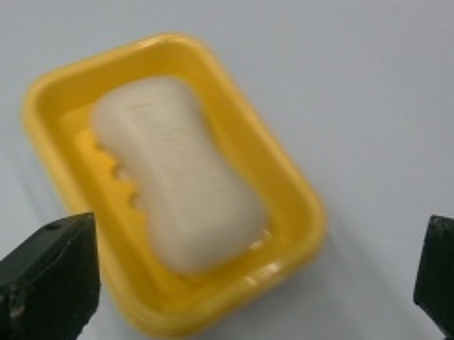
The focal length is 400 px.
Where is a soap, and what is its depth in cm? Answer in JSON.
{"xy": [183, 185], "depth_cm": 16.0}
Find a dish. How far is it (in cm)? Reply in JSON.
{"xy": [288, 246], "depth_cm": 17.1}
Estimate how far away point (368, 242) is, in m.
0.21
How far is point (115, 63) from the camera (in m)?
0.19
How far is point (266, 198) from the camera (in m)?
0.19
